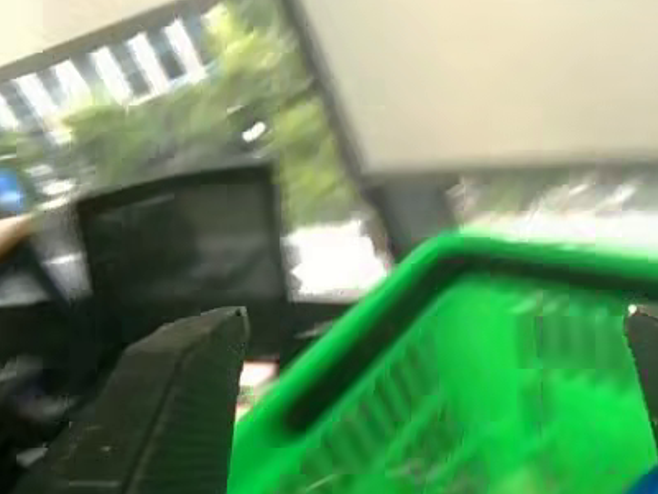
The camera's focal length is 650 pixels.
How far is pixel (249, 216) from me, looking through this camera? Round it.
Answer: 38 in
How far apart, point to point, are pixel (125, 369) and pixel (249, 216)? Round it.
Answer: 35 in
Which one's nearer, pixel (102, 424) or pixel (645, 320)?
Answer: pixel (102, 424)
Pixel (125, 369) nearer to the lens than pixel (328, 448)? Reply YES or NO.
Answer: YES
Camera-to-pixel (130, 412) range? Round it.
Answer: 3 in
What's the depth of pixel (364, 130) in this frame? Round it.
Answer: 33 in
